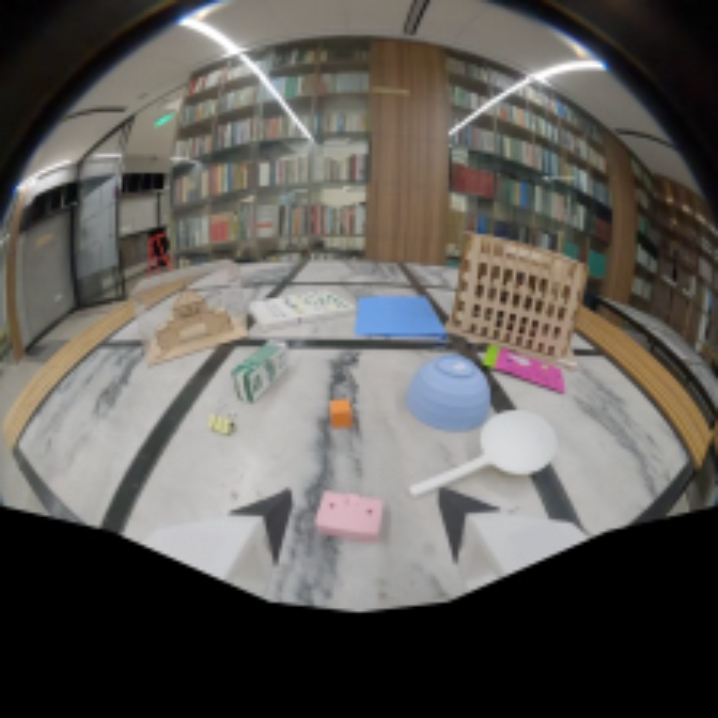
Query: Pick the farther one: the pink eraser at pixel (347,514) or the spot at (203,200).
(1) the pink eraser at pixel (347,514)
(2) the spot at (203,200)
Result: 2
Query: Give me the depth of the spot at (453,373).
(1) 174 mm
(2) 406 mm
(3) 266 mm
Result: 2
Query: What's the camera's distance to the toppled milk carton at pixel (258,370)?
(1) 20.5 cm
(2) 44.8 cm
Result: 2
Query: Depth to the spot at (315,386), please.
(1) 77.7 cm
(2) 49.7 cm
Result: 2
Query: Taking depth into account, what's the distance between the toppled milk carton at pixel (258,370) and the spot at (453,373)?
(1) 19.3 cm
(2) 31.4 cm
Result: 2
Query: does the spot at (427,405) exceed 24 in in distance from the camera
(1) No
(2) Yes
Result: 1
